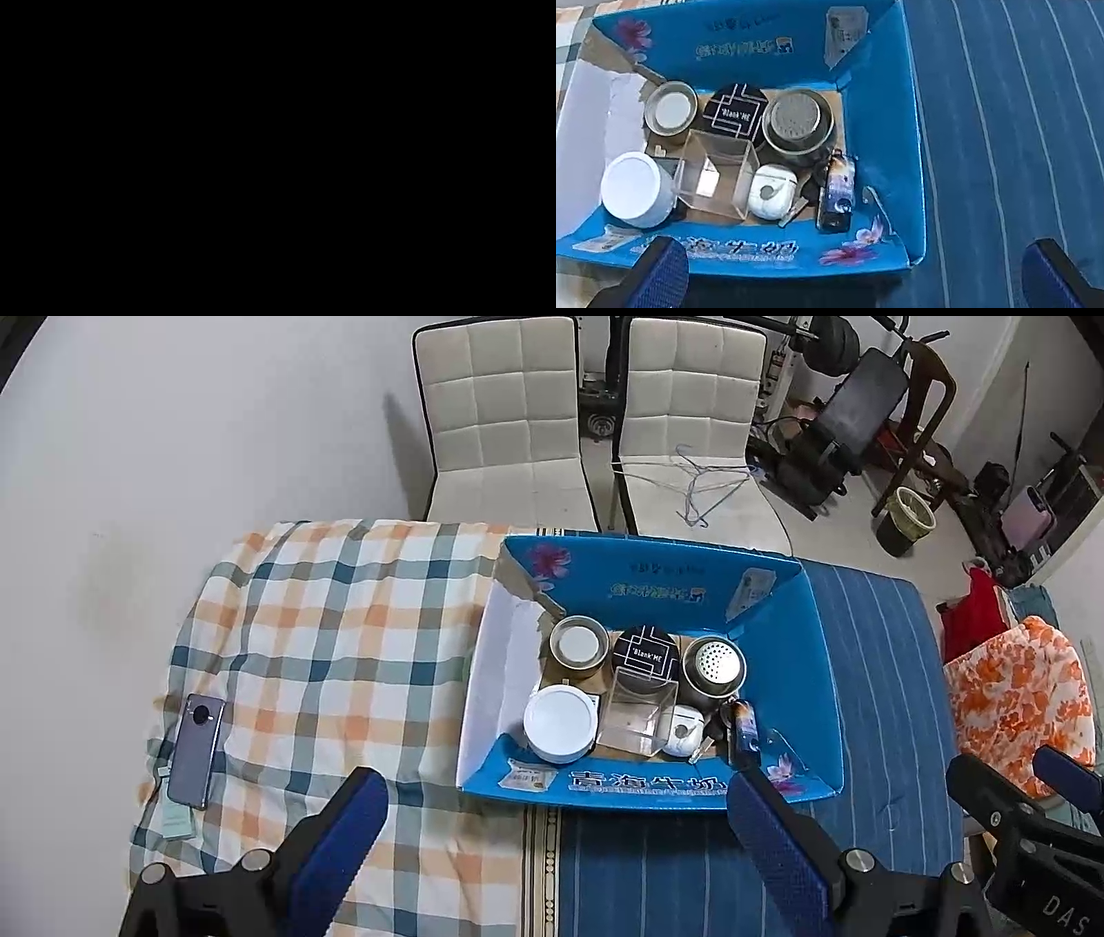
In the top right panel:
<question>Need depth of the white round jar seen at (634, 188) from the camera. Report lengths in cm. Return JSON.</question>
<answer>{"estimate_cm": 36.9}</answer>
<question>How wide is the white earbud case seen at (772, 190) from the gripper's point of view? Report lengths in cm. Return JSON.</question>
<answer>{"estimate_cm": 4.5}</answer>
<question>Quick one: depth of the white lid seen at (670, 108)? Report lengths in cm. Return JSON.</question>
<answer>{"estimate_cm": 45.2}</answer>
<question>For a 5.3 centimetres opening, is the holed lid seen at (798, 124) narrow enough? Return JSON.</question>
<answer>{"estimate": false}</answer>
